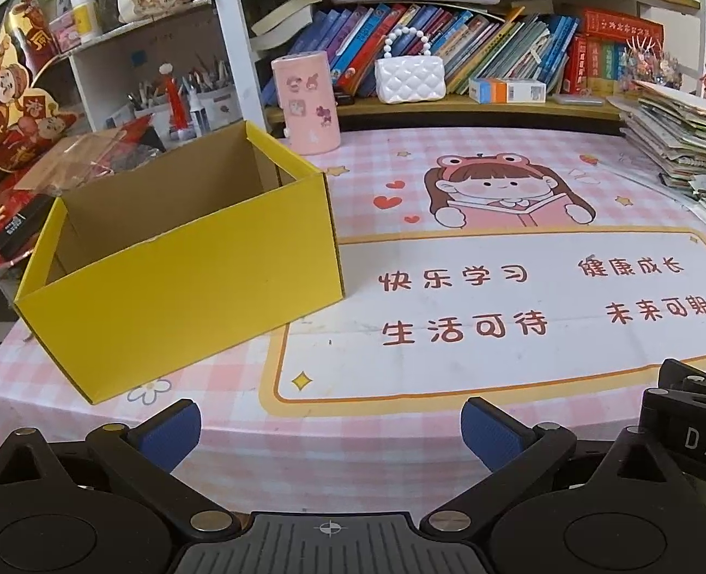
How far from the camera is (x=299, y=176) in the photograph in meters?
0.325

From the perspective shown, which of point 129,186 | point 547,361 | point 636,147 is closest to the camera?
point 547,361

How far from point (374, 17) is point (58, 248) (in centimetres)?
67.8

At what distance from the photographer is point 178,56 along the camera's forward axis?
2.936ft

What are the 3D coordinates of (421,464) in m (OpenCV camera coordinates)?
(0.049, 0.122, 0.260)

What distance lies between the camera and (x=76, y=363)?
0.858ft

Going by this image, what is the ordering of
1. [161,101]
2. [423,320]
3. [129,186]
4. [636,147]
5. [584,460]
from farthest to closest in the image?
[161,101]
[636,147]
[129,186]
[423,320]
[584,460]

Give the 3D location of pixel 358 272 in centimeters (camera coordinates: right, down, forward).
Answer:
(0.5, -1.4, 39.1)

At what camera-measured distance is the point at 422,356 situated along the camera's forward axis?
304 millimetres

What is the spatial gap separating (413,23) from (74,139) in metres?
0.767

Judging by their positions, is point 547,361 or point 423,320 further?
point 423,320

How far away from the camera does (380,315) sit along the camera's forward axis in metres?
0.342

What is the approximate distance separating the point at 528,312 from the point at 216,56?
3.209ft

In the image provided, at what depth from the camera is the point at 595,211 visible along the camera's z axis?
0.443 meters

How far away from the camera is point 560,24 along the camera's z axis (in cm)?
63.0

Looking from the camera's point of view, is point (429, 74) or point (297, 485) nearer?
point (297, 485)

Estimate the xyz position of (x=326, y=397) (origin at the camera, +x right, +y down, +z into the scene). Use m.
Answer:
(-0.019, 0.079, 0.283)

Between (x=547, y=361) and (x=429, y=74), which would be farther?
(x=429, y=74)

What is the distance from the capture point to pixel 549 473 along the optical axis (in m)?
0.074

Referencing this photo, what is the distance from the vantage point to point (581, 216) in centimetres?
43.6

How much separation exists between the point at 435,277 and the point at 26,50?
3.311ft

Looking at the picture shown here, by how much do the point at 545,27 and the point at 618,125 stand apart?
25.0 centimetres

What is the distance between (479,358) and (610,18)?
2.768 ft
